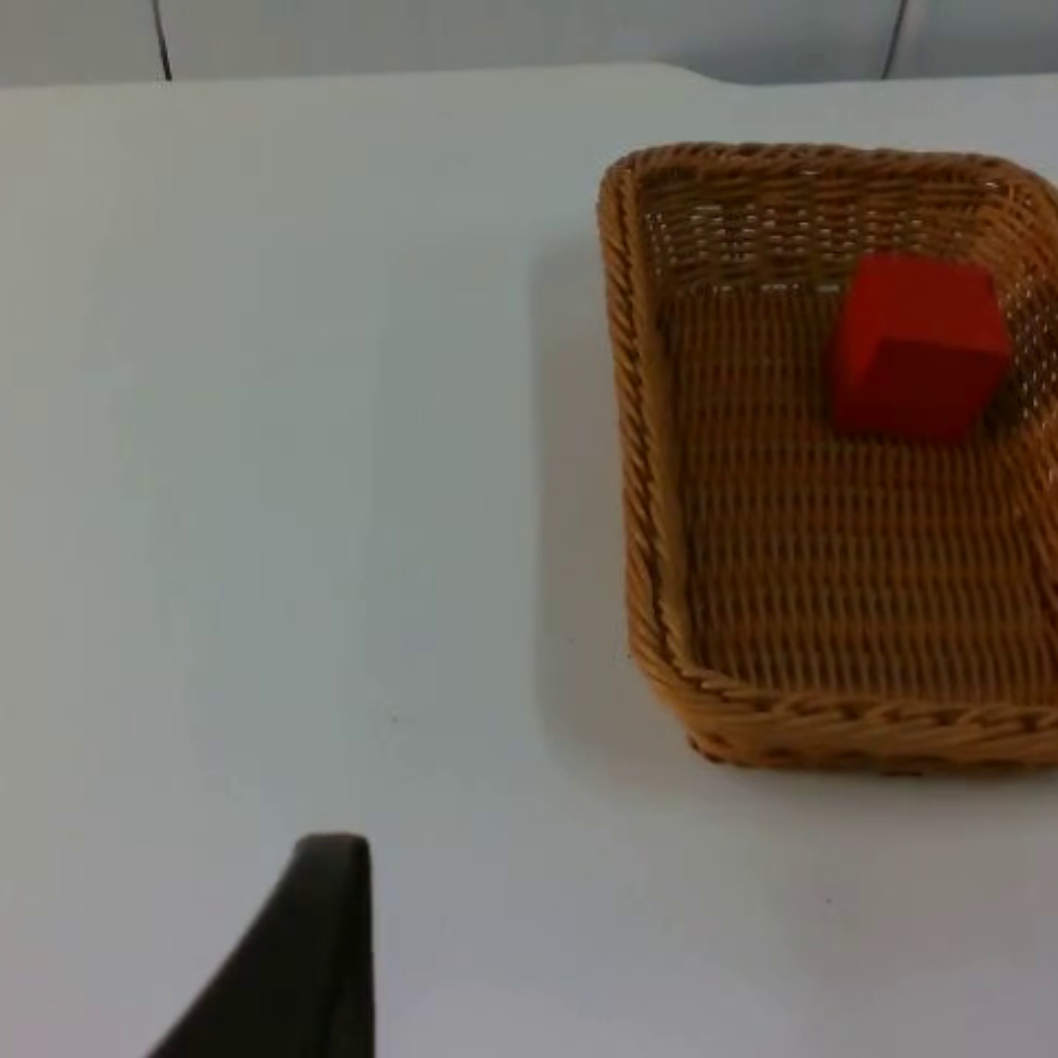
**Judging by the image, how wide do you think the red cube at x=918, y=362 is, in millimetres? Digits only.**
66

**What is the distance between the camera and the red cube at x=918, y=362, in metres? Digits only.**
0.506

